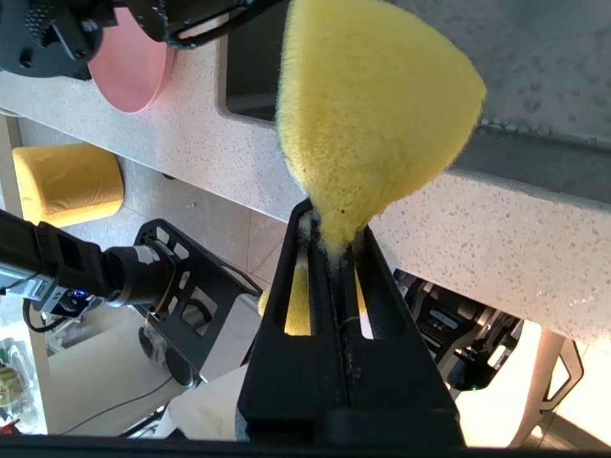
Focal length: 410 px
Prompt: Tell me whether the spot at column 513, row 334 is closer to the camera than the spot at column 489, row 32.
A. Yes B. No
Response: B. No

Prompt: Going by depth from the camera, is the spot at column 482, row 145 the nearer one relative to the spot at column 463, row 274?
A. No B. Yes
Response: A. No

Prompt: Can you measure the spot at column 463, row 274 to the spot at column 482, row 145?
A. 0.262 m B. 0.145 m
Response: B. 0.145 m

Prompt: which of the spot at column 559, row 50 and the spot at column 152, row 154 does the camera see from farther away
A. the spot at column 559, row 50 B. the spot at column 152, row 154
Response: B. the spot at column 152, row 154

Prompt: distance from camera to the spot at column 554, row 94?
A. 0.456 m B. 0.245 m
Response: A. 0.456 m

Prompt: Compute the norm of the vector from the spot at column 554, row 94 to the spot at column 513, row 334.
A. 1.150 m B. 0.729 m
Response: B. 0.729 m

